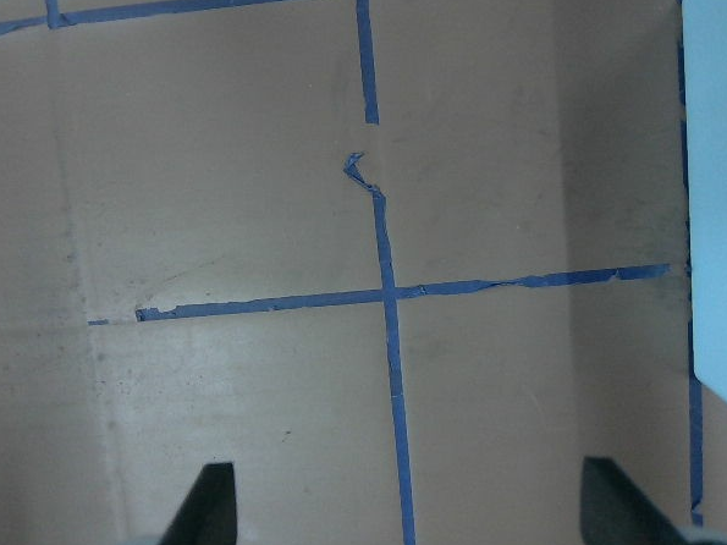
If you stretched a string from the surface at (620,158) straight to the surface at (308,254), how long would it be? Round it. The real-world distance between the surface at (620,158) and the surface at (308,254) is approximately 25 centimetres.
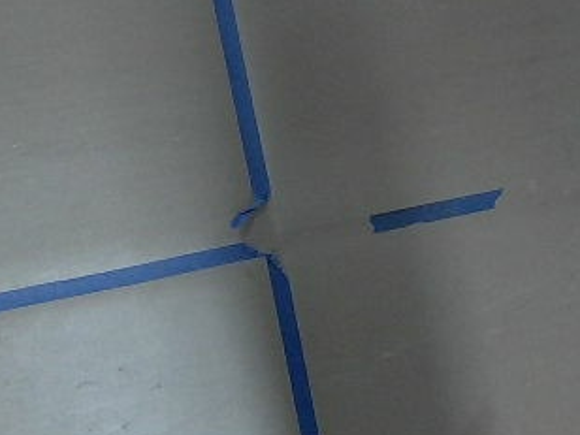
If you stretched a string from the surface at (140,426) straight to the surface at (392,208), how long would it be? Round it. The real-world distance between the surface at (140,426) and the surface at (392,208) is approximately 19 centimetres.
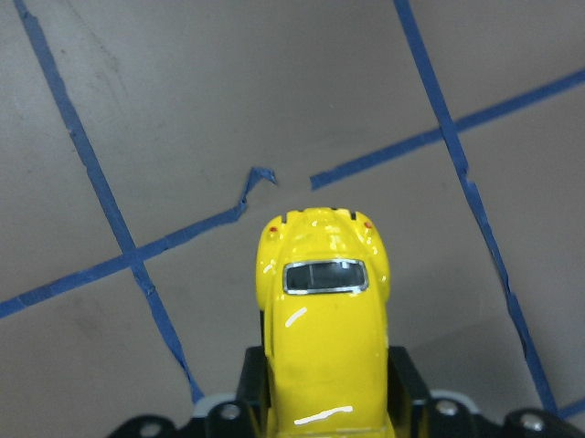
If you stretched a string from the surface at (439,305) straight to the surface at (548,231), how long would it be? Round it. The real-world distance between the surface at (439,305) and the surface at (548,231) is approximately 10 centimetres.
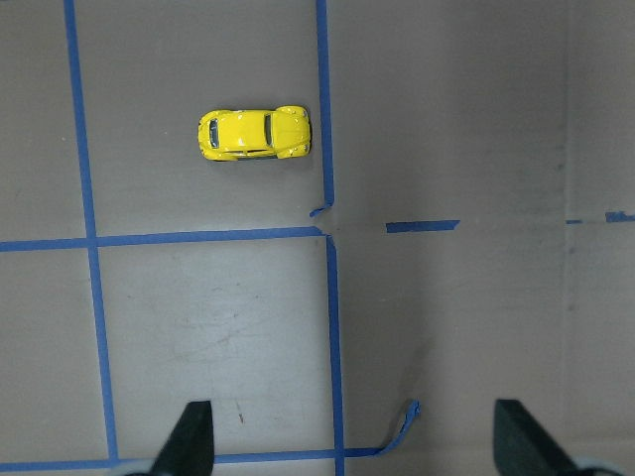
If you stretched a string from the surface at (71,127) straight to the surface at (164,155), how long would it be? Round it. The real-world distance between the surface at (71,127) and the surface at (164,155) is approximately 9 centimetres.
